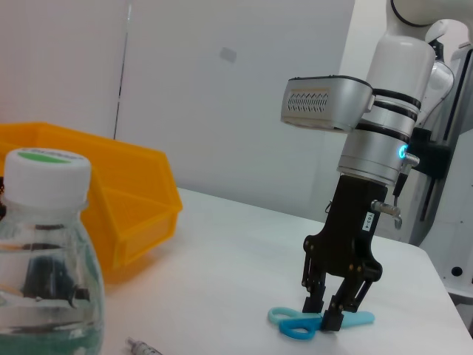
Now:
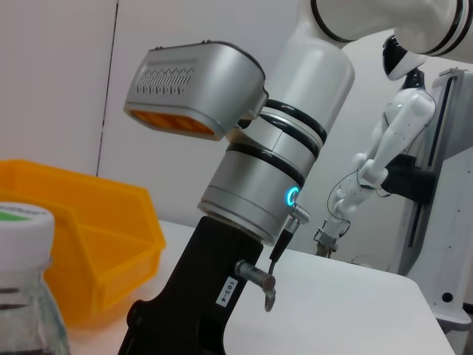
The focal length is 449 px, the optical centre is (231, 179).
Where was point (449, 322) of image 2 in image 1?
[458, 295]
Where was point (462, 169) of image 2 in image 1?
out of view
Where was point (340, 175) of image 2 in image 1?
hidden
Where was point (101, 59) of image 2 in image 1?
[118, 24]
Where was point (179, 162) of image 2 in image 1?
[194, 129]
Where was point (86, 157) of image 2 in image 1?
[103, 122]
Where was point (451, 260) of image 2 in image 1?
[463, 235]
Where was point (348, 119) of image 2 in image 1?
hidden
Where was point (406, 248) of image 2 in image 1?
[417, 222]
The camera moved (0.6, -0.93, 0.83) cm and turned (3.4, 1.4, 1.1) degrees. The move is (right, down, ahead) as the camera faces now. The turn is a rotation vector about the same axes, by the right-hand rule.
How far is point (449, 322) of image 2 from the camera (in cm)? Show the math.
Same point in image 1: (458, 295)
Lens distortion: small
Corrected for the turn = (458, 295) rotated by (-3.4, -1.4, -1.1) degrees = (451, 318)
Disparity in y = 318 - 322 = -4 px, too small to triangulate
Depth ~ 192.3 cm
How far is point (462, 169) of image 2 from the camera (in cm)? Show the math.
Same point in image 1: out of view, so can't triangulate
Depth ~ 182.1 cm
